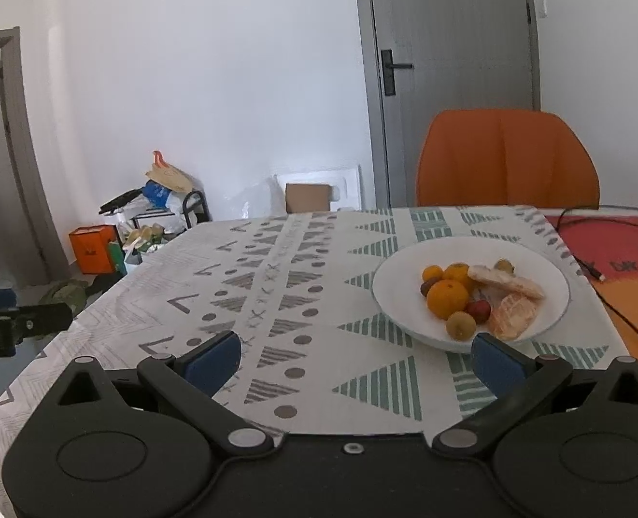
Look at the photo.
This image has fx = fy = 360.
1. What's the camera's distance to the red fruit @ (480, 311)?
It's 32.1 cm away.
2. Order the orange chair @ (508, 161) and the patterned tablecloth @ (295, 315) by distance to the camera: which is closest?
The patterned tablecloth, I think.
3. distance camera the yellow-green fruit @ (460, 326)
About 30.6 cm.
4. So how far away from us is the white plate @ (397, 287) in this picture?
Around 38.4 cm.
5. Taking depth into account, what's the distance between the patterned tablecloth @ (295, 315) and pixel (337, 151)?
Just about 154.9 cm.
